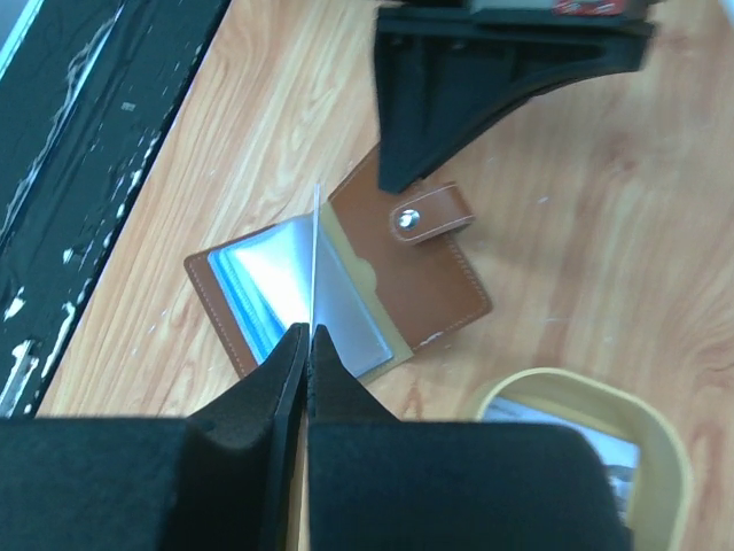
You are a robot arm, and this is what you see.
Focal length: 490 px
Given point (275, 92) and point (653, 521), the farther one from the lens is point (275, 92).
From the viewpoint of this photo, point (603, 66) is 0.18 metres away.
Depth-wise, of point (190, 83) and point (674, 479), the nearer is point (674, 479).
Point (478, 163) and point (674, 479) sit about 0.20 metres from each other.
Between point (478, 163) and point (469, 130), the more distant from the lens is point (478, 163).
A string stretched from point (275, 92) to point (190, 83) would measure 0.06 metres.
The segment joining point (603, 66) and point (653, 521) has a length of 0.21 metres.
